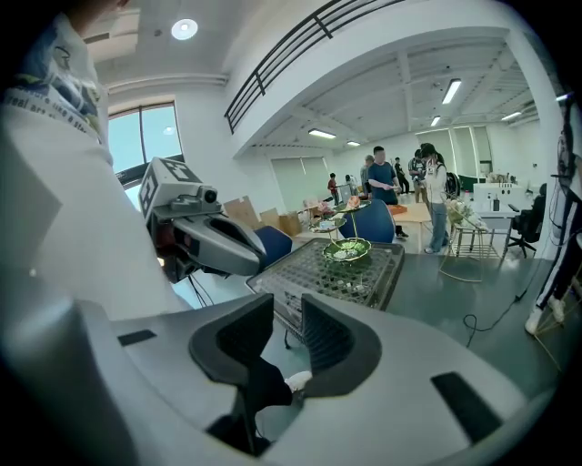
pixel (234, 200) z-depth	3.28 meters
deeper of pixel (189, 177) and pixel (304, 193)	pixel (304, 193)
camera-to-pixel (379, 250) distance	0.63 meters
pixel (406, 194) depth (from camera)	4.57 meters
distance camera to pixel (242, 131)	2.62 meters
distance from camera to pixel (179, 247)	0.14 meters
